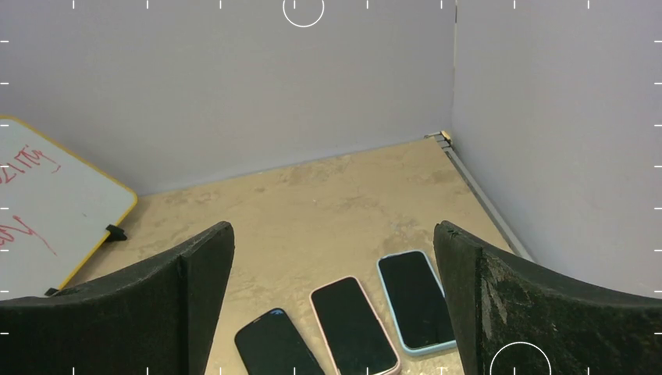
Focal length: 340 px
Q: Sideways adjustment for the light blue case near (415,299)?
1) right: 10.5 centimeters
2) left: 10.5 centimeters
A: 1)
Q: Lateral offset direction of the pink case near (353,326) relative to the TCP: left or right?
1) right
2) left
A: 1)
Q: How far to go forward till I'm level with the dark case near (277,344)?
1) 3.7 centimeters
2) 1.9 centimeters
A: 1)
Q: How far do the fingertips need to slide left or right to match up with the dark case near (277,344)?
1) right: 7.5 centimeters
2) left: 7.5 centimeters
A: 2)
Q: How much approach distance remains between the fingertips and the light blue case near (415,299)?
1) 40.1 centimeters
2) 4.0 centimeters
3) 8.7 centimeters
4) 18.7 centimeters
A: 3)
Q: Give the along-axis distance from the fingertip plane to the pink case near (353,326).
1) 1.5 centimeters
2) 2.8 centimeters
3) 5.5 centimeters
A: 3)
